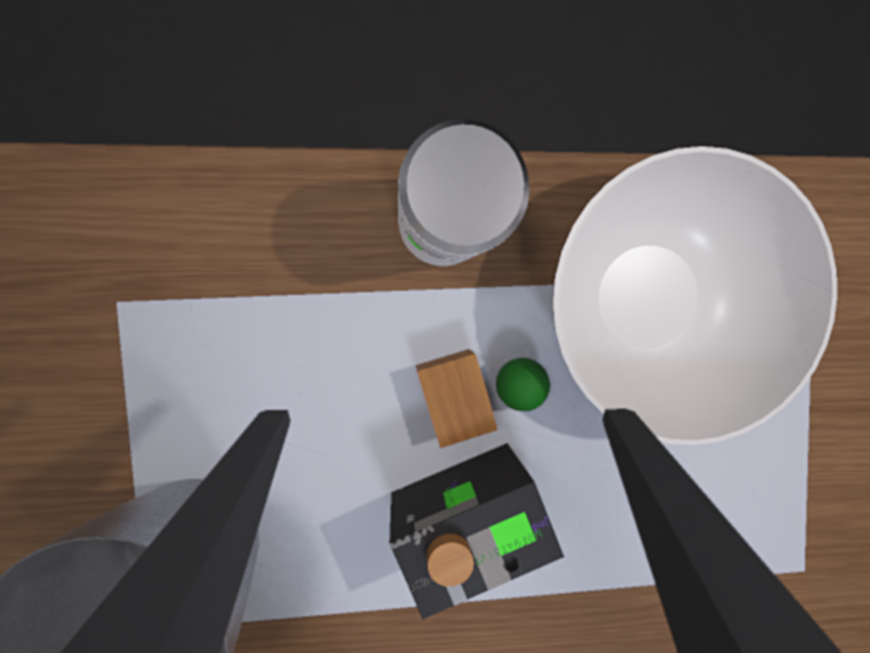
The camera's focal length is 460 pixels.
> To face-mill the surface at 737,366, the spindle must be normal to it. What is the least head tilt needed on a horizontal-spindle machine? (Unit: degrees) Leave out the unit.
36
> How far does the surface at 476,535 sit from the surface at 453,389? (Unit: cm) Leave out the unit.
10
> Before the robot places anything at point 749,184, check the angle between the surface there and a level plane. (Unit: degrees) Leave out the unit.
67
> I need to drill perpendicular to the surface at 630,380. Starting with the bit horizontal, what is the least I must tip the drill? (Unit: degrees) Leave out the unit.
47
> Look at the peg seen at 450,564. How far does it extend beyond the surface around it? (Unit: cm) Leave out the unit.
1
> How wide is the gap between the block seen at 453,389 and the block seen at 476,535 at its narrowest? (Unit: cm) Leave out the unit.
2
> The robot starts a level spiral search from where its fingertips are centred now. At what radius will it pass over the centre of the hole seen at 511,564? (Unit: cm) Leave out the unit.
16
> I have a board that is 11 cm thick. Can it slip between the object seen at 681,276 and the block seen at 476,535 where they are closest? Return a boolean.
false
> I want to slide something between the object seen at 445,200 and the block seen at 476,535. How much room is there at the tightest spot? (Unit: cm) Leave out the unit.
15
